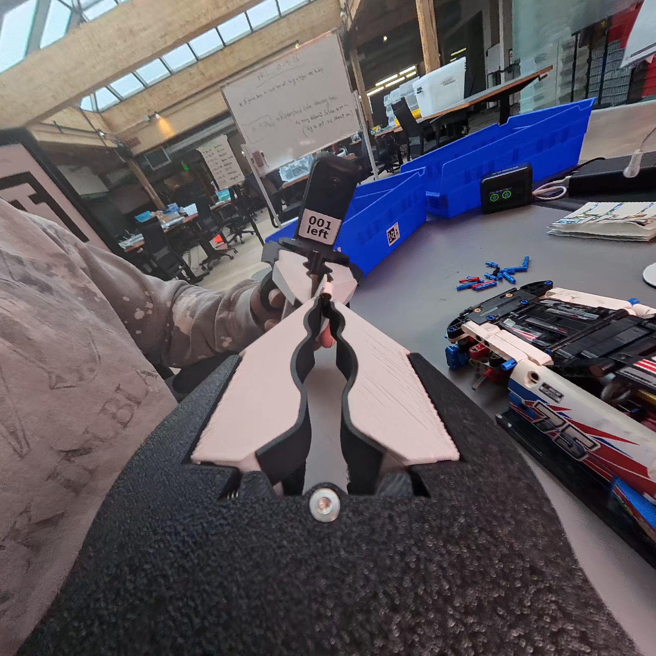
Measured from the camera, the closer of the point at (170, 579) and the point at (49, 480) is the point at (170, 579).
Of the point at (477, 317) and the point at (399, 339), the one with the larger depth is the point at (399, 339).
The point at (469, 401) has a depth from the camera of 78 mm.
